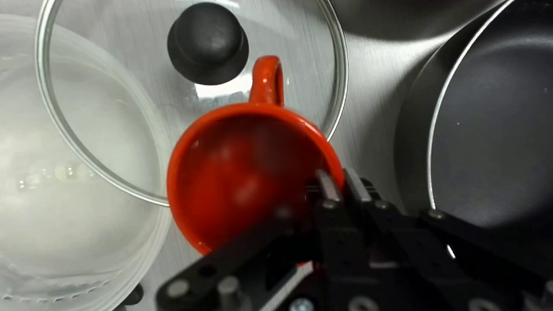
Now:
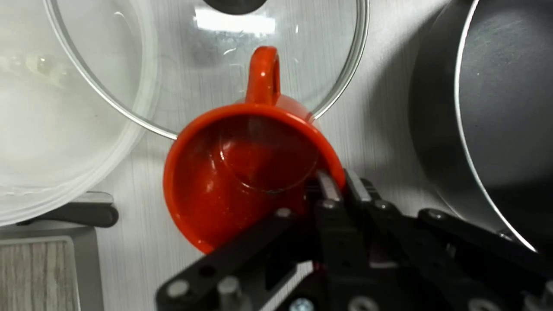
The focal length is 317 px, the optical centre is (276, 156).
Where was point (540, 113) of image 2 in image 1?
[522, 152]
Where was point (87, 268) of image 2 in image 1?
out of view
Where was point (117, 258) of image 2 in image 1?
out of view
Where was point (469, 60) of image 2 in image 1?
[448, 111]
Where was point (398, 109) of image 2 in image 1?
[386, 166]
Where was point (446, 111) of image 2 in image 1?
[425, 200]
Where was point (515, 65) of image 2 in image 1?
[493, 111]
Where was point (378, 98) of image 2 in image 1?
[365, 158]
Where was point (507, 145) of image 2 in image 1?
[493, 186]
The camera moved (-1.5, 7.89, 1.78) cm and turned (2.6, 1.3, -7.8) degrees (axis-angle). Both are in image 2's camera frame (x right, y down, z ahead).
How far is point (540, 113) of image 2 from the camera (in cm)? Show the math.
Match in image 1: (522, 152)
Lens distortion: small
With the camera's turn undone = (522, 152) rotated by (-2.6, -1.3, 7.8) degrees = (509, 199)
Disparity in y = 199 − 113 = 86 px
Pixels from centre = 199 − 156 = 43 px
Depth = (focal length × move down − pixels from centre × move ahead) / disparity = (317 × 7.89 − 43 × 1.78) / 86 = (2501.13 − 76.54) / 86 = 2424.59 / 86 = 28.2 cm
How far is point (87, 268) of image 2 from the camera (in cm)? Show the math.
Match in image 1: out of view, so can't triangulate
Depth ≈ 29.0 cm
